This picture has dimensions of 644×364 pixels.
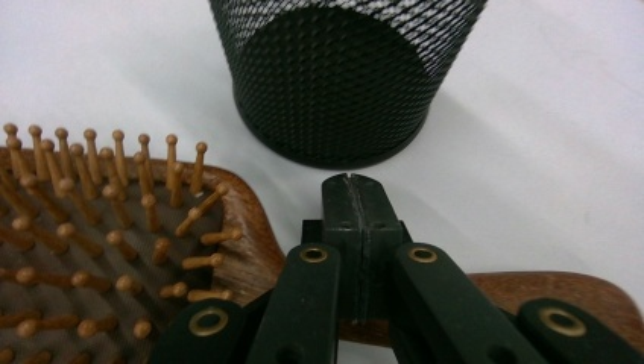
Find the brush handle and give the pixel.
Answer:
(555, 291)

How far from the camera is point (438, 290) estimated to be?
5.6 cm

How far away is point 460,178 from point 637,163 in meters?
0.08

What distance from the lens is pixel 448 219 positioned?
4.78 inches

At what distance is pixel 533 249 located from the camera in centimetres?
11.9

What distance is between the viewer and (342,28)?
0.251 ft

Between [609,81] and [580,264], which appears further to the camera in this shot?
[609,81]

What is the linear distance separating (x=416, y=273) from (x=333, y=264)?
0.60 inches

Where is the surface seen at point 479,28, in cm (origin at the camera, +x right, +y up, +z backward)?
(8.0, 7.8, -16.5)

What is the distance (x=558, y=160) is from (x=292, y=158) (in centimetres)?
10.9

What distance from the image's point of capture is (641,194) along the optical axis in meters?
0.13

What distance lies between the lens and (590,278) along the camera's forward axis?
0.09m

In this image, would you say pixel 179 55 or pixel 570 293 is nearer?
pixel 570 293

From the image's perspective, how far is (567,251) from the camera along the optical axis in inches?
4.70

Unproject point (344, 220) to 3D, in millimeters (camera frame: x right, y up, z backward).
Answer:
(5, -9, -76)

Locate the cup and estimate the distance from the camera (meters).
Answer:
(334, 84), 0.091 meters

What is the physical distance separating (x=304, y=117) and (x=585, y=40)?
16.1 cm

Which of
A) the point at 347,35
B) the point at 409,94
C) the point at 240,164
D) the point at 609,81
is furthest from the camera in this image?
the point at 609,81

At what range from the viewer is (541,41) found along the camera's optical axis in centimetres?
16.4
